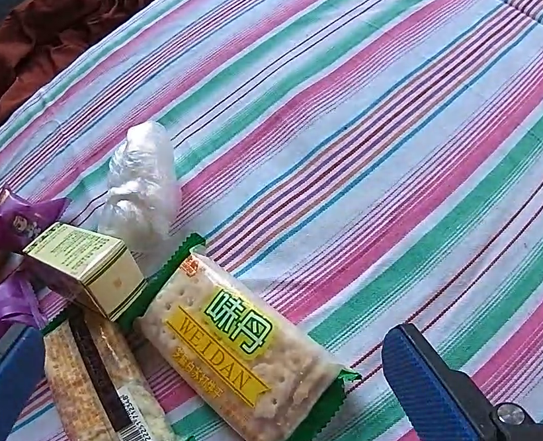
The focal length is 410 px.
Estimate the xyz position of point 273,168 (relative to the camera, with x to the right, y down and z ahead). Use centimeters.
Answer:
(0.1, -2.9, 22.6)

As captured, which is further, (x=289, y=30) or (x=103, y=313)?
(x=289, y=30)

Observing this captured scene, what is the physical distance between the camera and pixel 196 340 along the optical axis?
0.560ft

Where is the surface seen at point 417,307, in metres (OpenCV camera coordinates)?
(0.065, 0.038, 0.170)

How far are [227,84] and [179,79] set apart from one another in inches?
1.66

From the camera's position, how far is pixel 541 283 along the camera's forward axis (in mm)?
155

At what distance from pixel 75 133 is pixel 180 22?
133mm

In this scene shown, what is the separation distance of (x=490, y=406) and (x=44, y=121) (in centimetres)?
36.9

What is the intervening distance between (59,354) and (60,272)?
45mm

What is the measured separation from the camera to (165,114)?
0.892 feet

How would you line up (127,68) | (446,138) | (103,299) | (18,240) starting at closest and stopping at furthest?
(103,299)
(446,138)
(18,240)
(127,68)

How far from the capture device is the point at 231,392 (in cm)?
15.6

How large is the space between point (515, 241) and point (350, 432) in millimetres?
113

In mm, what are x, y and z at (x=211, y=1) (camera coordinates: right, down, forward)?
(-48, -195, 324)

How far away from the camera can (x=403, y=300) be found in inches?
6.82

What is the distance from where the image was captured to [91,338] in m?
0.185

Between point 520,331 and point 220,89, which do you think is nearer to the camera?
point 520,331

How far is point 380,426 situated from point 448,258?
0.080 metres

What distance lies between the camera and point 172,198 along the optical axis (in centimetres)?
21.1

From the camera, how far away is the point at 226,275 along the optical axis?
0.185 metres

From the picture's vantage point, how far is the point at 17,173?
0.969ft

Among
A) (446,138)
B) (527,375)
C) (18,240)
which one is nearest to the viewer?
(527,375)
